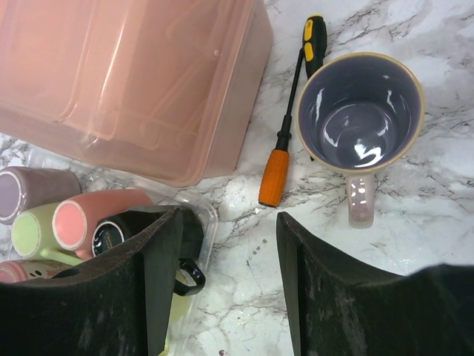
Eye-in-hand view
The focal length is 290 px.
[request] If this photo were rotated 180 degrees, which would then sit nearer the top edge, the mauve mug @ <361, 107> or the light green mug @ <33, 241>?
A. the mauve mug B. the light green mug
[reply] B.
[request] Hauling the mauve mug @ <361, 107> over to the light green mug @ <33, 241>, which side of the mauve mug @ <361, 107> is the leading side, left or right?
A. left B. right
[reply] A.
[request] To separate the light green mug @ <33, 241> from the mauve mug @ <361, 107> by inserting the gripper between them, on which side of the light green mug @ <33, 241> does it enter in the image, left or right?
A. right B. left
[reply] A.
[request] To push the pink mug @ <76, 216> away from the gripper, which side of it should your hand go on, left or right, as seen from the camera?
A. left B. right
[reply] B.
[request] Which side, left or right, should the arm veer to avoid clipping the pink mug @ <76, 216>?
A. left B. right
[reply] B.
